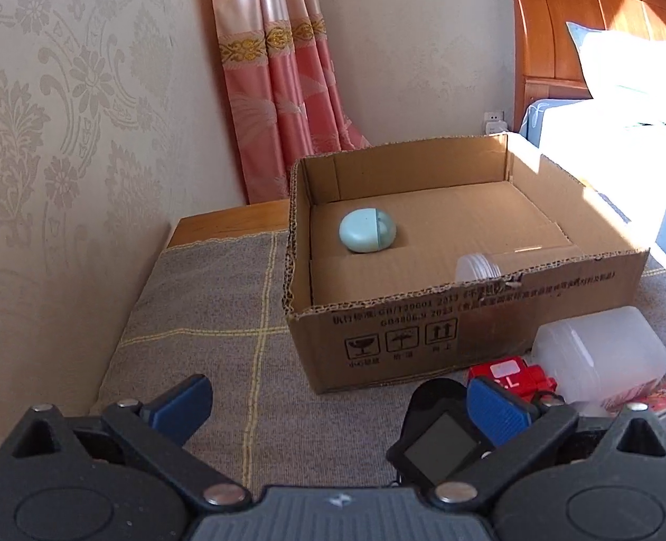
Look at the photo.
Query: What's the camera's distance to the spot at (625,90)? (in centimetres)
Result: 95.6 centimetres.
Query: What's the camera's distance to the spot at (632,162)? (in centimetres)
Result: 71.9 centimetres.
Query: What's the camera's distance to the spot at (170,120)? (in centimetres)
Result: 51.5 centimetres.
